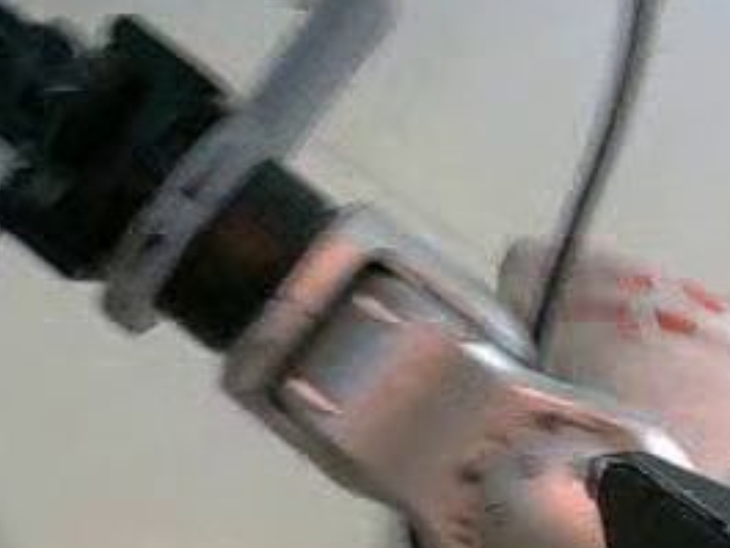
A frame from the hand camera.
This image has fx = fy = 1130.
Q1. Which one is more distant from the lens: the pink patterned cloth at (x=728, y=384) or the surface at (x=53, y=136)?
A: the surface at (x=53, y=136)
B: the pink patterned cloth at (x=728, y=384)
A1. B

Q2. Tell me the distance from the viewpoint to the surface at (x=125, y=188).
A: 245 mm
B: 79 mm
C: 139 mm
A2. A

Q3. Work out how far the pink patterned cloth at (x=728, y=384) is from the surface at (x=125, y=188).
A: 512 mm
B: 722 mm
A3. A

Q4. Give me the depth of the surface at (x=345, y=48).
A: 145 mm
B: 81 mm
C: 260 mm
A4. C

